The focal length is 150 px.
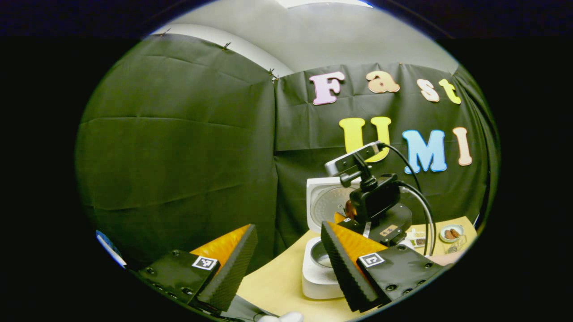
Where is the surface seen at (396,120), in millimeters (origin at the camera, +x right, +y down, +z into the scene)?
(758, -322, 722)

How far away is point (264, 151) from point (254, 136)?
0.500 ft

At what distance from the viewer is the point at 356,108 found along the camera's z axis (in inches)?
34.22

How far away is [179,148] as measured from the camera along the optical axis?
526 mm

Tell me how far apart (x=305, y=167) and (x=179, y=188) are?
0.831 m

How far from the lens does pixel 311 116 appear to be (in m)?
1.034

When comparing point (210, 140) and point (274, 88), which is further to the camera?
point (274, 88)

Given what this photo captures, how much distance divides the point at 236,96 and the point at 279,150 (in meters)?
0.578

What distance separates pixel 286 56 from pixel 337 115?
2380 mm

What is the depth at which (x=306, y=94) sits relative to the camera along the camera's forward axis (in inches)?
41.97

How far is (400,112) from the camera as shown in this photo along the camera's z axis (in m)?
0.698

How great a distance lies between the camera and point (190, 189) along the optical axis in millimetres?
572

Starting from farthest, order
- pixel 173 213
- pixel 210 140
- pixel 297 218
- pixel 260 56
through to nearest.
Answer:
pixel 260 56 > pixel 297 218 > pixel 210 140 > pixel 173 213

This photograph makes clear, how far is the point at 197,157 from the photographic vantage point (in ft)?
2.010

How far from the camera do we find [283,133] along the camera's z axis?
1140 mm

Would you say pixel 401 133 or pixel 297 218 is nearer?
pixel 401 133

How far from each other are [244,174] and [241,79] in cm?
78.2

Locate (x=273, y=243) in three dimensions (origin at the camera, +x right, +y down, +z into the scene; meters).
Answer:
(-0.107, 0.815, 1.058)

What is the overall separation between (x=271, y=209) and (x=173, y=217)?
75.1 cm

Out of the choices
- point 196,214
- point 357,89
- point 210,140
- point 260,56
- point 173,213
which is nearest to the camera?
point 173,213

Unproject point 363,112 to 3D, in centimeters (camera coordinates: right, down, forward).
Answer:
(54.3, -39.2, 84.5)

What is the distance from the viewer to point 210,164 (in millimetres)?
683

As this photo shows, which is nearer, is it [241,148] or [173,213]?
[173,213]
